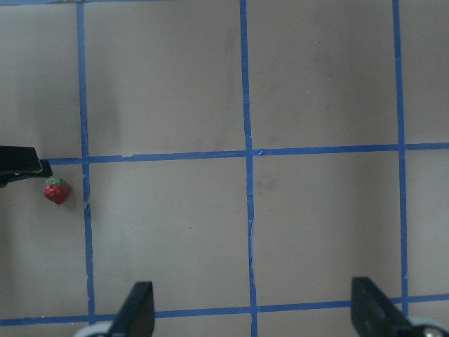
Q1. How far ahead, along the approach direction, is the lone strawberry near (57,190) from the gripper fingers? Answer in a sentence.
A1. Depth-wise, along the approach, the lone strawberry near (57,190) lies in front of the fingers by 293 millimetres.

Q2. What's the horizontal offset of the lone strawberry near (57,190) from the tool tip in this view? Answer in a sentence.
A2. The side-to-side move that centers the gripper on the lone strawberry near (57,190) is 250 millimetres left.

